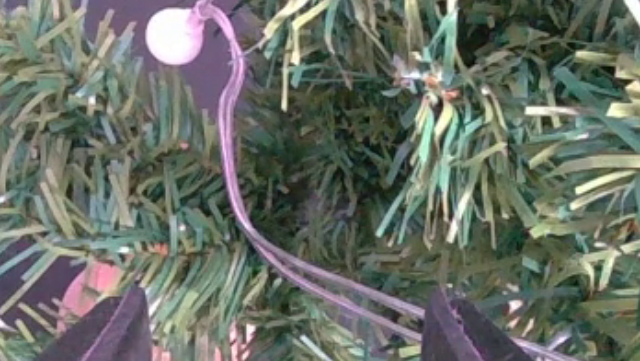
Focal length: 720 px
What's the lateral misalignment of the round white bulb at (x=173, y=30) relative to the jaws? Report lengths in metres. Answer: left by 0.03 metres
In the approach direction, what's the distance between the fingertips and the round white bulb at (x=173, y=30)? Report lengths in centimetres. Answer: 11 centimetres
